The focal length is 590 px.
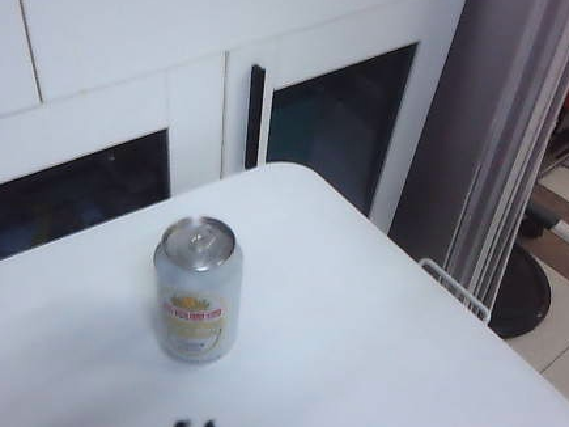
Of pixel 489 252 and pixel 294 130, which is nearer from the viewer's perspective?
pixel 294 130

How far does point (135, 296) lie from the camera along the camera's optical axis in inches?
20.88

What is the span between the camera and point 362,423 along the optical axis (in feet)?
1.533

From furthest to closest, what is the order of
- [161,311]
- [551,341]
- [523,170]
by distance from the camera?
1. [551,341]
2. [523,170]
3. [161,311]

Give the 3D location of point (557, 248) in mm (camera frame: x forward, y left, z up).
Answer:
(1756, -780, -99)

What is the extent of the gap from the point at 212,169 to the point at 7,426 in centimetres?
38.6

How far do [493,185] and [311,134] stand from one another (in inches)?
13.89

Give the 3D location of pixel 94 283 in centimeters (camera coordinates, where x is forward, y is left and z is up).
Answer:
(53.7, 17.4, -6.4)

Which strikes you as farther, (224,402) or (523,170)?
(523,170)

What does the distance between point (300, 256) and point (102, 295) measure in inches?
7.55

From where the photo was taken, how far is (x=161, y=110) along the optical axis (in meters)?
0.622

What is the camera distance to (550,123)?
0.920 meters

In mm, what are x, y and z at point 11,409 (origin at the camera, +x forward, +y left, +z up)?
(442, 206, -148)

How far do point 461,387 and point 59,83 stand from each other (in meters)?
0.435

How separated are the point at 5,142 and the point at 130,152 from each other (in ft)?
0.441

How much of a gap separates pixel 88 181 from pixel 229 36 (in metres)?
0.214

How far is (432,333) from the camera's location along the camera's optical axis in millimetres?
537

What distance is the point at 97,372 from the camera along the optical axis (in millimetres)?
472

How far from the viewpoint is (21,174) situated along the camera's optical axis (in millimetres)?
560

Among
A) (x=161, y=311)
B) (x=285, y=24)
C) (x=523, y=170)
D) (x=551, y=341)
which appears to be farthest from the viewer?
(x=551, y=341)

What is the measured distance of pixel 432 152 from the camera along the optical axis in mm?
1048

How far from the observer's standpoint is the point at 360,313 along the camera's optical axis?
54.4cm
